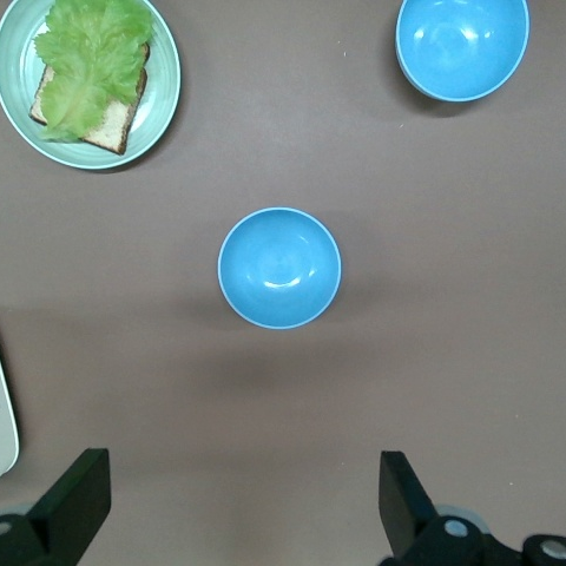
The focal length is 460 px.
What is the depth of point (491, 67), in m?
0.484
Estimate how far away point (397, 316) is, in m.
0.563
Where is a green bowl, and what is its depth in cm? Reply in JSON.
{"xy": [17, 65], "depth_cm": 49.2}
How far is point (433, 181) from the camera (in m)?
0.533
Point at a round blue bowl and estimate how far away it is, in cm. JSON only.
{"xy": [278, 262], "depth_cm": 53.6}
